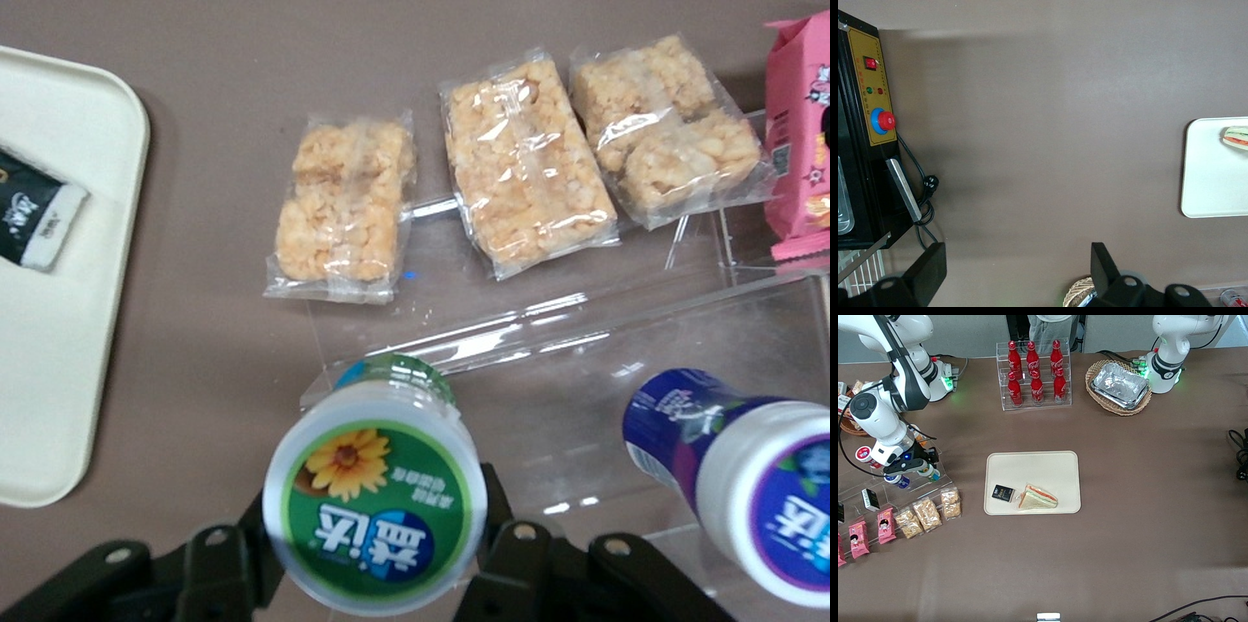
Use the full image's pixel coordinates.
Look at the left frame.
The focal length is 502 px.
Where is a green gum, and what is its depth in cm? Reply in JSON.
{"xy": [376, 498], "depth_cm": 11.9}
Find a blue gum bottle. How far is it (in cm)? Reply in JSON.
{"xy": [740, 488], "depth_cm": 13.7}
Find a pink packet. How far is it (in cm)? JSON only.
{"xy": [798, 129], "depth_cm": 23.5}
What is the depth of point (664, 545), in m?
0.31
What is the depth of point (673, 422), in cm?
18.0
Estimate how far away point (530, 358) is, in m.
0.30
